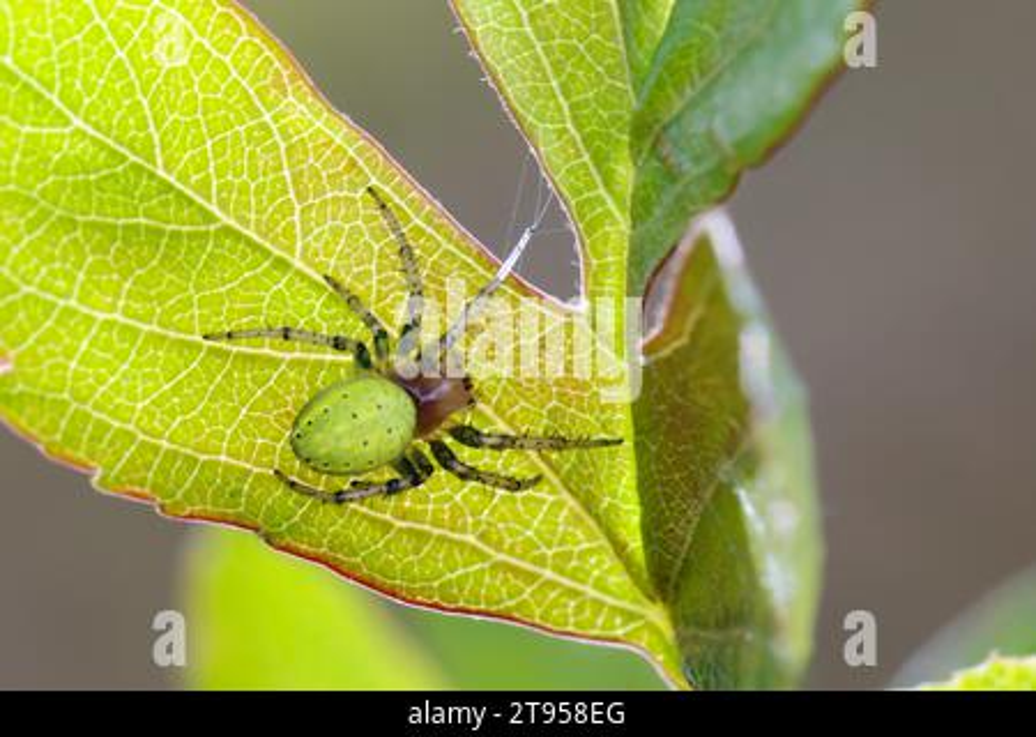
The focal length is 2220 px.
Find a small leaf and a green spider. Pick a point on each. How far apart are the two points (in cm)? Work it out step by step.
Small leaf: pixel (726, 475), depth ≈ 7.8 cm
Green spider: pixel (397, 399), depth ≈ 10.2 cm
Difference across the image ≈ 1.3 cm
Depth difference = 10.2 − 7.8 = 2.4 cm
Straight-line distance = √(difference across the image² + depth difference²) = √(1.3² + 2.4²) = 2.7 cm
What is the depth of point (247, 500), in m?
0.085
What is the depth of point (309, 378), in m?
0.089
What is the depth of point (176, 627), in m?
0.104
